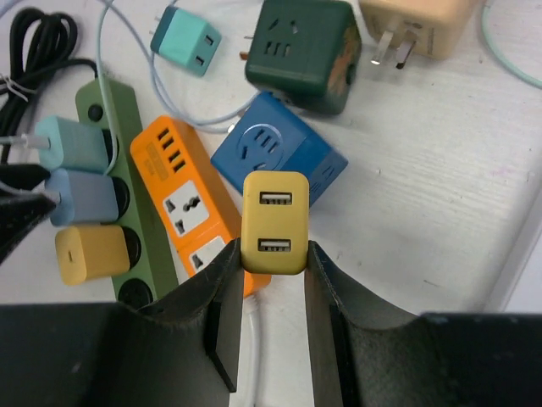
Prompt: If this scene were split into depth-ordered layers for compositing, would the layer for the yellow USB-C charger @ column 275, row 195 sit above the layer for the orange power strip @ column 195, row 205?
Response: yes

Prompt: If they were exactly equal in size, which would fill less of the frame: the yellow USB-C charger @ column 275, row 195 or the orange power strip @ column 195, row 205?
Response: the orange power strip

